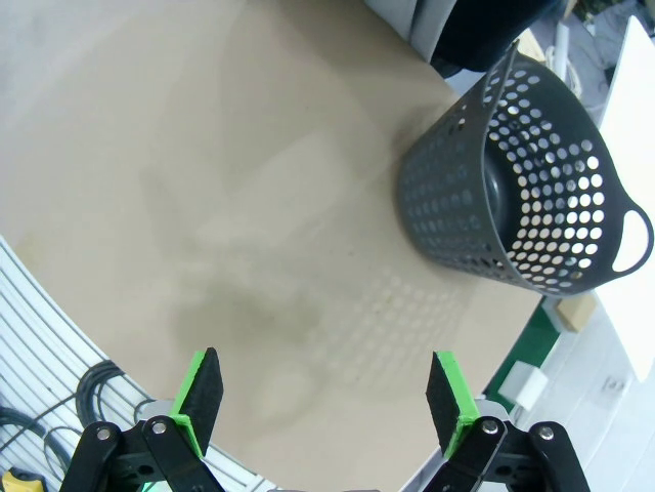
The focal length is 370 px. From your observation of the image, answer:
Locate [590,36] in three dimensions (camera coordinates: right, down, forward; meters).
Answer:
(2.042, -1.714, 1.980)

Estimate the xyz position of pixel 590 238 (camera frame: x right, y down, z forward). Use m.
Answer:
(0.320, -0.023, 0.373)

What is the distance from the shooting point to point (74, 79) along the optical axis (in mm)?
355

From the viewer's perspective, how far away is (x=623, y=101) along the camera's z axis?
68.7cm

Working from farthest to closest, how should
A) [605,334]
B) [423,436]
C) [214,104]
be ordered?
[605,334], [423,436], [214,104]

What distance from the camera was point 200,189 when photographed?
40.5cm

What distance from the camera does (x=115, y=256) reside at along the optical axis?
1.228 ft

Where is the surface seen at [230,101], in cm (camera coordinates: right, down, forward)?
(-11.8, -18.9, 41.6)

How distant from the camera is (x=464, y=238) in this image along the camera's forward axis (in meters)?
0.342

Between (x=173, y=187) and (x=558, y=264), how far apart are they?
47.5 centimetres

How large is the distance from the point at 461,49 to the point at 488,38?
54 millimetres

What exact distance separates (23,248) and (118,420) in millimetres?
298

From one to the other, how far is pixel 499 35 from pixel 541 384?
5.158ft

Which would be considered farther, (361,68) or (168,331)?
(361,68)

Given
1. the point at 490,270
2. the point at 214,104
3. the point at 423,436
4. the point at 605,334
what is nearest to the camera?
the point at 490,270

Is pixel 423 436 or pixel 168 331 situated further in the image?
pixel 423 436

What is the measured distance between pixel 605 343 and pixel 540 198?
1.363 meters

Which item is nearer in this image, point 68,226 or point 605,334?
point 68,226

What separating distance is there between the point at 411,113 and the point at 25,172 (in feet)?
1.710

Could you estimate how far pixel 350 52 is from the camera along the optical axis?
464 millimetres

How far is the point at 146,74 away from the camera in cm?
38.5

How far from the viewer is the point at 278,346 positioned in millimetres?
428

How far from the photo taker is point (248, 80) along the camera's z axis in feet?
1.386
